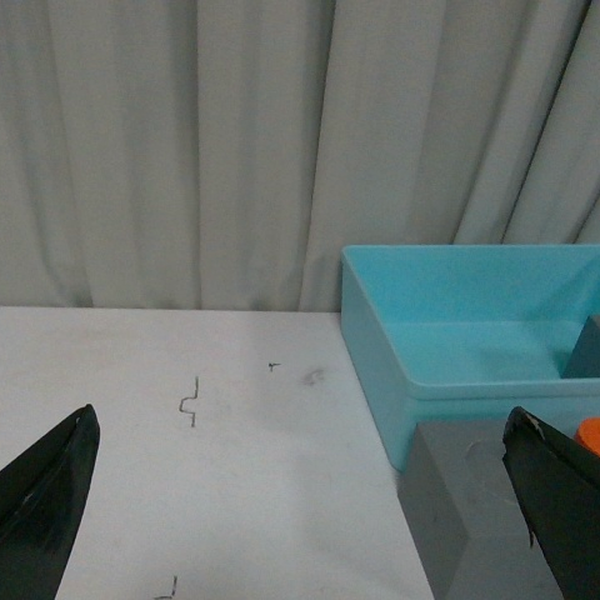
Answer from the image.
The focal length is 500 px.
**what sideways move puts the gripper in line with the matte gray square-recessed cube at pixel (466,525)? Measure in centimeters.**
11.5 cm to the right

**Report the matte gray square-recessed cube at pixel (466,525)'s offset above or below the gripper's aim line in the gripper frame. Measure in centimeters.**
17.6 cm down

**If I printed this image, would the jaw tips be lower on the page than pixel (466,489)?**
no

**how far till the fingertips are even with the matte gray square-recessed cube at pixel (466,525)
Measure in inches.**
around 4.0 in

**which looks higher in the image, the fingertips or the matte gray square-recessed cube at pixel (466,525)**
the fingertips

